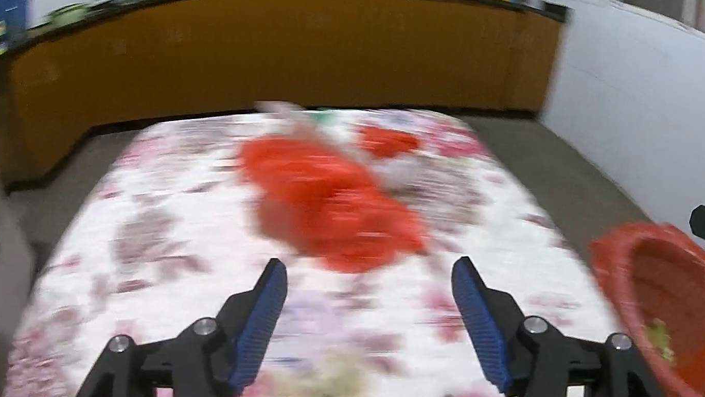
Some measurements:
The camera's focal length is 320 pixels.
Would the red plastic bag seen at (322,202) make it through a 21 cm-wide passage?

yes

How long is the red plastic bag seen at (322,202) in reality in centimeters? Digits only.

16.2

